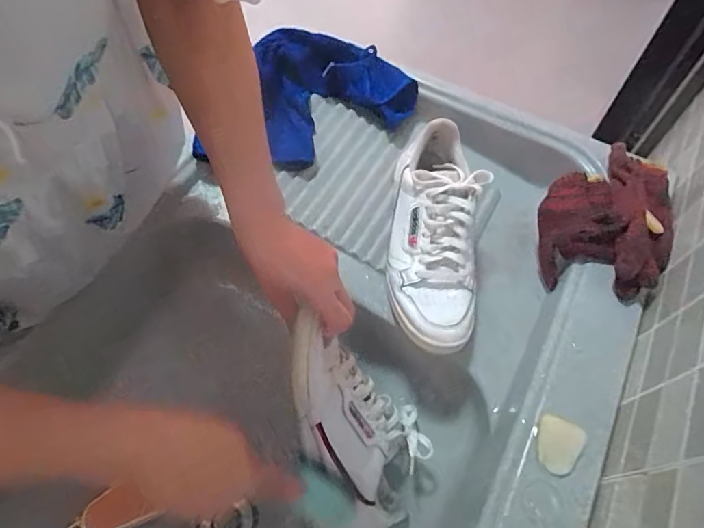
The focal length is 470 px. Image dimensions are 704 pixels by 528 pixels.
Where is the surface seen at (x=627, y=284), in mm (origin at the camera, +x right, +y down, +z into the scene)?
(290, 21, 480)

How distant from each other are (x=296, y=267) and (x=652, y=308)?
0.36 m

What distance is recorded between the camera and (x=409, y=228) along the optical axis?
0.52 m

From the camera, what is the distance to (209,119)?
1.318ft

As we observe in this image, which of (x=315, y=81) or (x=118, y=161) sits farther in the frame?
(x=315, y=81)

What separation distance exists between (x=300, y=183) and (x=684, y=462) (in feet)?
1.54

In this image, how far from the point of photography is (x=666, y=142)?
0.66m

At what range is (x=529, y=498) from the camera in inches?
15.63

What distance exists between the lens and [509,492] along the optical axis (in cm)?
40.0

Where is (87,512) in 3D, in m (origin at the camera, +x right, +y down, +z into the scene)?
(-0.268, 0.253, 0.493)

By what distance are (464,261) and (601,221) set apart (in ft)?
0.53

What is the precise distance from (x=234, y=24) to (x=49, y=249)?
229 millimetres

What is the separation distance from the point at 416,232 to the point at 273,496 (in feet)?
1.14

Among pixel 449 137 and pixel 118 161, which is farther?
pixel 449 137

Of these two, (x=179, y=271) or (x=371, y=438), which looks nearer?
(x=371, y=438)

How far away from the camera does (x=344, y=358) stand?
51.0 centimetres

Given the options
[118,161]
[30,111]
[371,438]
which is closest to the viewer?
[30,111]

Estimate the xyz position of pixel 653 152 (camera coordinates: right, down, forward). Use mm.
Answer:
(461, -170, 695)

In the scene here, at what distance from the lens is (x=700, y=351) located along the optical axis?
0.34m

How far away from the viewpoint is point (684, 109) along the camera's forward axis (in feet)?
2.10

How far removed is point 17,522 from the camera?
585 millimetres

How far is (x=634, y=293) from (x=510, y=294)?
0.465ft

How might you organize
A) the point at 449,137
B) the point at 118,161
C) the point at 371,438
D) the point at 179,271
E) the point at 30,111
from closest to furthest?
1. the point at 30,111
2. the point at 118,161
3. the point at 371,438
4. the point at 449,137
5. the point at 179,271
